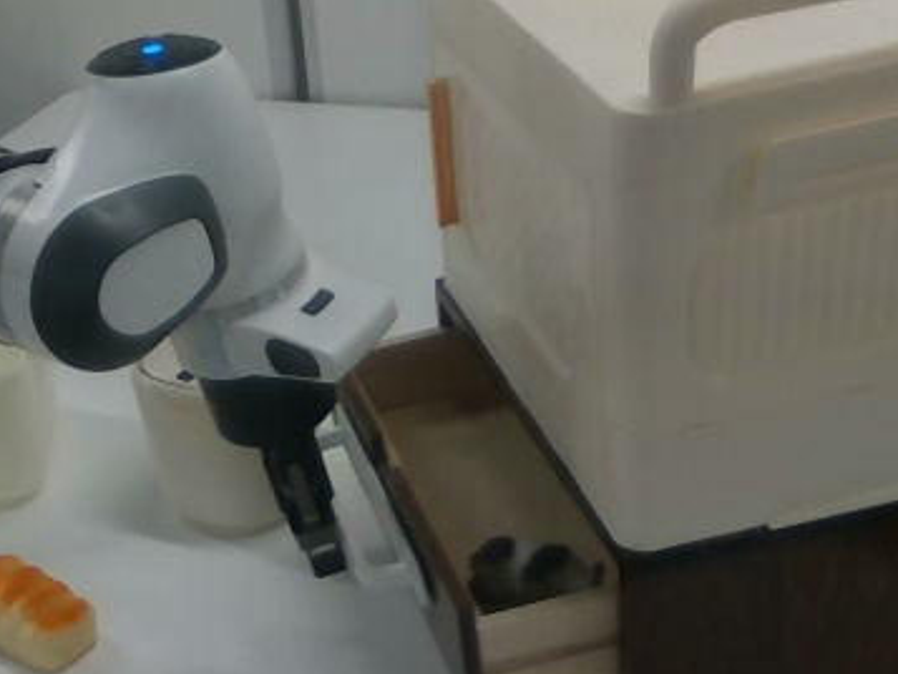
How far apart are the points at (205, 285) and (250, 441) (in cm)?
13.6
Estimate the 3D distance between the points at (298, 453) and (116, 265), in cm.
19.7
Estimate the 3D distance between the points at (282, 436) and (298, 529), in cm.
5.5
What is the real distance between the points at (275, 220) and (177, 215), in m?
0.083
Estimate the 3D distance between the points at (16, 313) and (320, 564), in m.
0.299
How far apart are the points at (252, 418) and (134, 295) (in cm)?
14.8
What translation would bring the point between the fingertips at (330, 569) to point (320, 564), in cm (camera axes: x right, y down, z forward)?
-0.7, -0.5, -2.1
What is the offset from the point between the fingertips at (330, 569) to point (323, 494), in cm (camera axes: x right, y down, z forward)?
-0.7, -5.0, -5.2
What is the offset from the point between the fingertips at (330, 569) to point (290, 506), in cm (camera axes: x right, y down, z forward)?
-2.7, -4.2, -5.2
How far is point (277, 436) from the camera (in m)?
0.858
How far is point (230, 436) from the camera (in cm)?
87.0
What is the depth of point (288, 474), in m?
0.874
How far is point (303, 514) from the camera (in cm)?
86.8
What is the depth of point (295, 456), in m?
0.867
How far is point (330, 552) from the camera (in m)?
0.941
